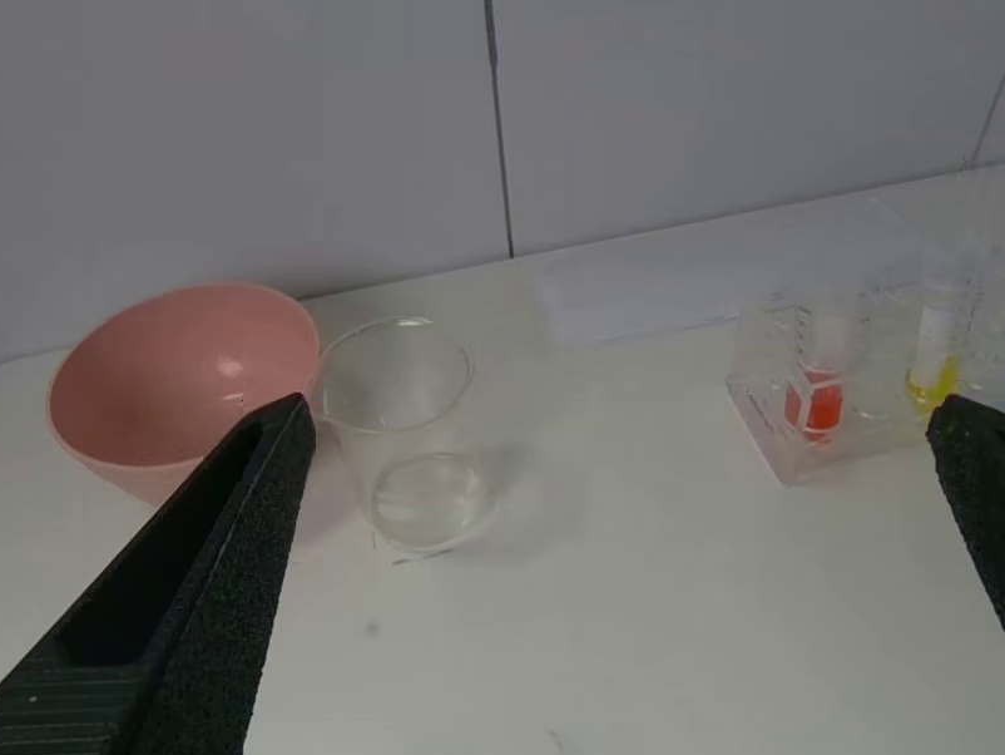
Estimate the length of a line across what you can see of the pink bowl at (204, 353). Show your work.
True size ≈ 14.6 cm
Edge pixels: (74, 456), (286, 296)
Apparent size = √((286 - 74)² + (456 - 296)²) = 266 px
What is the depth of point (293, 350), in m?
0.499
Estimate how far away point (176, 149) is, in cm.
49.5
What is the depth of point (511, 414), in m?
0.518
